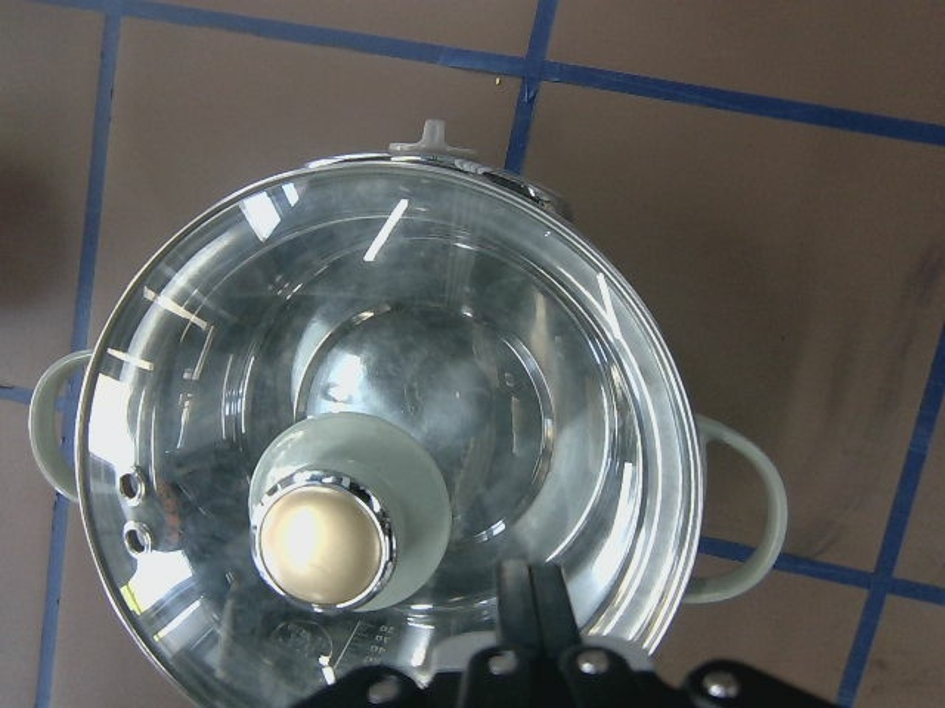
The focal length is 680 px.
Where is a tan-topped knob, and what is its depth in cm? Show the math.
Location: (322, 539)
Edges: (264, 515), (383, 574)
Size in pixels = sqrt((383 - 264)^2 + (574 - 515)^2) = 133 px
Physical size ≈ 4.0 cm
Distance = focal length * physical size / size in pixels = 680 * 4.0 / 133 = 20.5 cm
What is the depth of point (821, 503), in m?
0.370
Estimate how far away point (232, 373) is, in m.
0.301
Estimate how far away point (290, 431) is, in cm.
23.0
